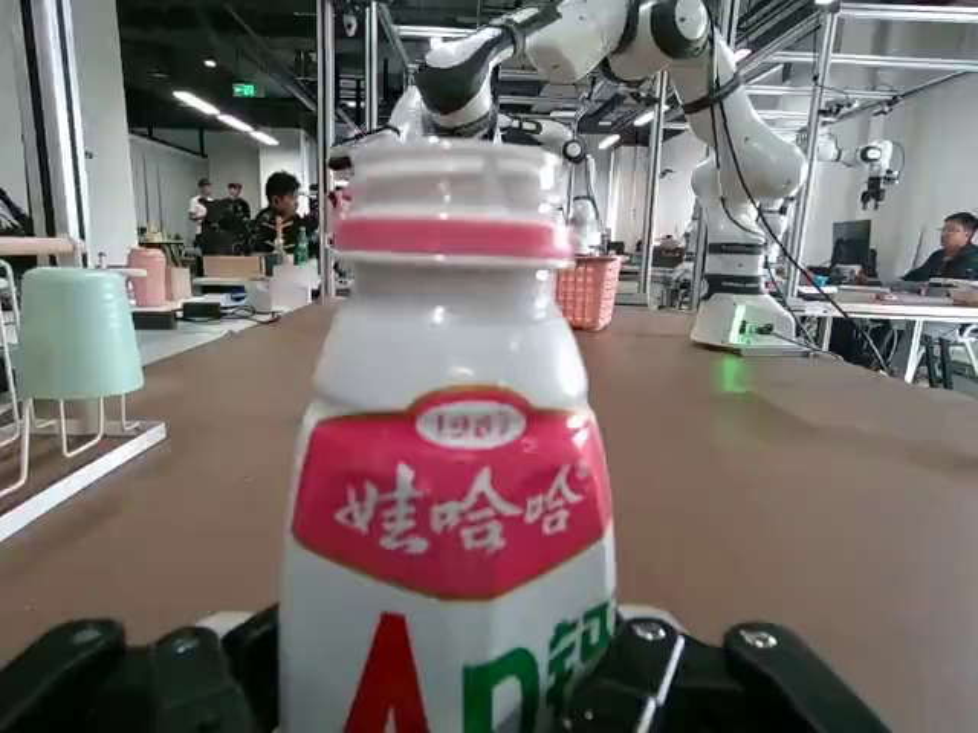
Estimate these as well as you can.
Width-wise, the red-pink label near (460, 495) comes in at 0.029 metres.
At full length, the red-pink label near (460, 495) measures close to 0.049 metres.
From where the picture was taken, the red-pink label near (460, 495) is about 0.083 metres away.
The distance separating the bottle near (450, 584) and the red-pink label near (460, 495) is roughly 0.013 metres.
